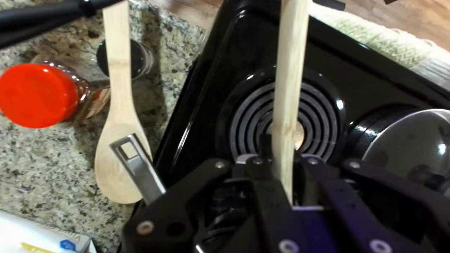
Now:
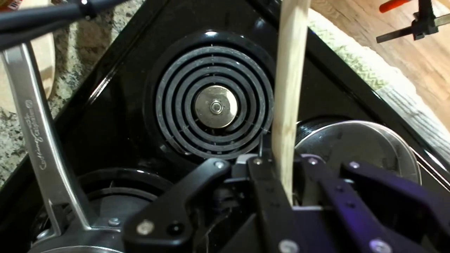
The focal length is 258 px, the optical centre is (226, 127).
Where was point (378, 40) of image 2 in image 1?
[387, 2]
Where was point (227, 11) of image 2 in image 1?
[274, 46]
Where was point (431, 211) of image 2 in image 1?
on the gripper
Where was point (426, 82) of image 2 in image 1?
[429, 16]
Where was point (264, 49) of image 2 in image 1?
[314, 71]
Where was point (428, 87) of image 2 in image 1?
[431, 20]
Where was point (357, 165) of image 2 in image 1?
on the gripper
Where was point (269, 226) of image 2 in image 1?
on the gripper
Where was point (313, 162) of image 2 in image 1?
on the gripper
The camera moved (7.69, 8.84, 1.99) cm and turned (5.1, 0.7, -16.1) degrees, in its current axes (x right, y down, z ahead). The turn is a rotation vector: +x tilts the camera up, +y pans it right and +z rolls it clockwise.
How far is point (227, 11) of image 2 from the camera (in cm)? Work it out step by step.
Same point in image 1: (274, 46)
Lens distortion: small
Without the rotation = (274, 46) rotated by (-5.1, -0.7, 16.1) degrees = (287, 86)
Shift in y = 86 − 11 = 75 px
Pixels from centre = 86 − 127 = -41 px
Depth = (focal length × move down − pixels from centre × move ahead) / shift = (258 × 8.84 − (-41) × 1.99) / 75 = (2280.72 − (-81.59)) / 75 = 2362.31 / 75 = 31.5 cm
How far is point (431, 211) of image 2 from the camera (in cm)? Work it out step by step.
Same point in image 1: it moves with the camera, so can't triangulate
Depth by eye ≈ 9.4 cm
